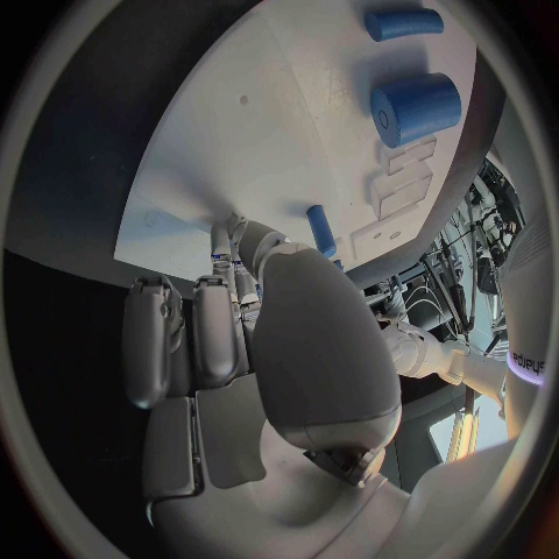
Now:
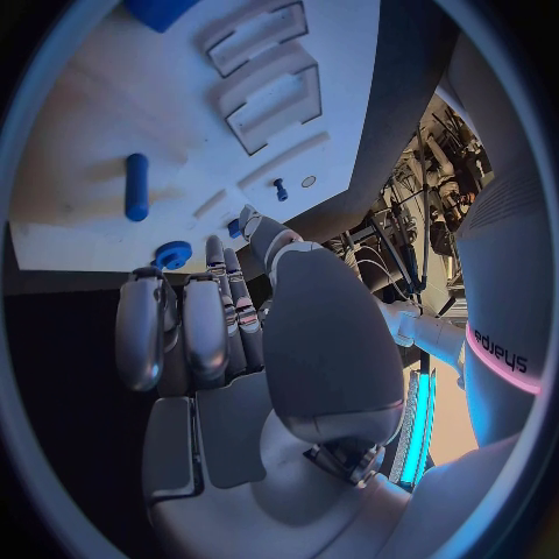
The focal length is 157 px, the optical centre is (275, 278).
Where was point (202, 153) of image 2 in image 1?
[345, 210]
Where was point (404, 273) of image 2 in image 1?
[453, 311]
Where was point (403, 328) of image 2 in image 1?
[454, 367]
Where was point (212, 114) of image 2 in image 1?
[364, 188]
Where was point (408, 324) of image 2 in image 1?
[458, 362]
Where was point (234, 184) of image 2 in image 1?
[348, 234]
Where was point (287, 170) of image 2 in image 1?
[386, 228]
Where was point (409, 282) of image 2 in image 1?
[458, 321]
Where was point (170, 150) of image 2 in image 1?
[329, 204]
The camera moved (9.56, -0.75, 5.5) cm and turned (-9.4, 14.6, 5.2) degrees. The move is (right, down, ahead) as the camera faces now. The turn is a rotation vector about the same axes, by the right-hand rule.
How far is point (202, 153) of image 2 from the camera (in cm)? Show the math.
Same point in image 1: (345, 210)
Lens distortion: too large to triangulate
Estimated depth: about 11.2 cm
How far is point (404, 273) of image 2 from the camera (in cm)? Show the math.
Same point in image 1: (453, 311)
Lens distortion: too large to triangulate
Estimated depth: about 55.4 cm
